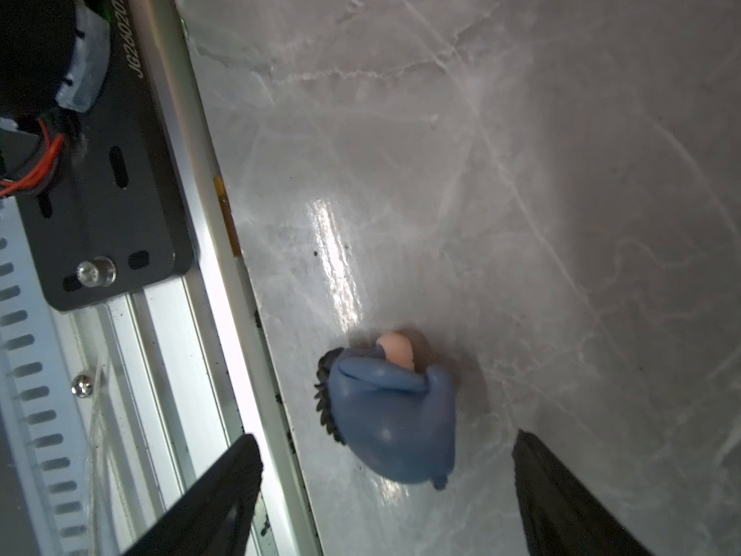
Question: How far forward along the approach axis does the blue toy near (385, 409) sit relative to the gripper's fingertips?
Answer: 0.4 inches

